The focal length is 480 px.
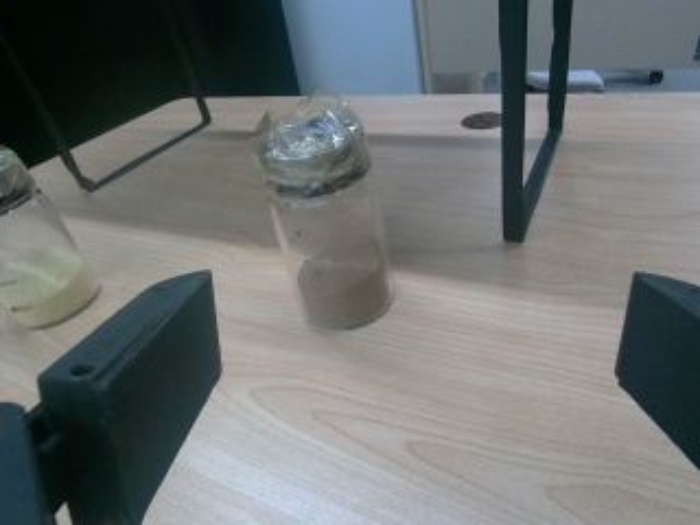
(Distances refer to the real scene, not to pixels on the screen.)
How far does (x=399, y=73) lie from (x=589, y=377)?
5.190 feet

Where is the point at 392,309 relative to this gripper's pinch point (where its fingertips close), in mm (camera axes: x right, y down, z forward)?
(16, 27, 225)

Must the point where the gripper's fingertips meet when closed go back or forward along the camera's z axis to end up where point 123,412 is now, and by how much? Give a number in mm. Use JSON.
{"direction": "back", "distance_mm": 46}

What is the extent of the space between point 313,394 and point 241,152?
0.47 metres

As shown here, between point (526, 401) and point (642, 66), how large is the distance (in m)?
1.44

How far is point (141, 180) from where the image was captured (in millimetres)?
657

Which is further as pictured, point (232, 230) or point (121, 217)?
point (121, 217)

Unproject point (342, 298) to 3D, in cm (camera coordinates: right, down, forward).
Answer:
(-0.5, 2.4, 31.2)

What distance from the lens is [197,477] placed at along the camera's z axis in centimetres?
25.7

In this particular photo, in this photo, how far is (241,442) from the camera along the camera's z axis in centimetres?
27.0

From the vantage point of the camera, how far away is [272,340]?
0.34 metres

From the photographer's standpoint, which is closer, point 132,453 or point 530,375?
point 132,453

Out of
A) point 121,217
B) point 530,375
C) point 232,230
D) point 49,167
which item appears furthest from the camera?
point 49,167

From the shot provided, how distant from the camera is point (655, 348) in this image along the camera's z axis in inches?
3.27

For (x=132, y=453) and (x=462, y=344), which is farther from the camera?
(x=462, y=344)

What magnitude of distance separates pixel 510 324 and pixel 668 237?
153 millimetres

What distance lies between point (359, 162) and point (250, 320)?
15.5 centimetres

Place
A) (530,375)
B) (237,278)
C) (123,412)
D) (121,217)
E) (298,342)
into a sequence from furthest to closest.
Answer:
1. (121,217)
2. (237,278)
3. (298,342)
4. (530,375)
5. (123,412)

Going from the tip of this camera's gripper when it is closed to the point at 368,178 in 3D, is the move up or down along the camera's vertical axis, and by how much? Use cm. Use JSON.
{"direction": "up", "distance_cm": 5.6}

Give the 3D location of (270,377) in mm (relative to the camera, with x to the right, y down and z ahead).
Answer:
(-51, 74, 308)

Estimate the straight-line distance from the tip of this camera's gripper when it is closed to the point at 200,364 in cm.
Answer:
4.9

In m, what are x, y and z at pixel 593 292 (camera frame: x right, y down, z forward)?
(0.164, 0.020, 0.311)

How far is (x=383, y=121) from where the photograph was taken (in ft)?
2.20

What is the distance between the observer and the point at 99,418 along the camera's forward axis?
0.06m

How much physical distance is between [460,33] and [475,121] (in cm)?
110.8

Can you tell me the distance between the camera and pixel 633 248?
0.34 metres

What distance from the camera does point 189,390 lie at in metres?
0.09
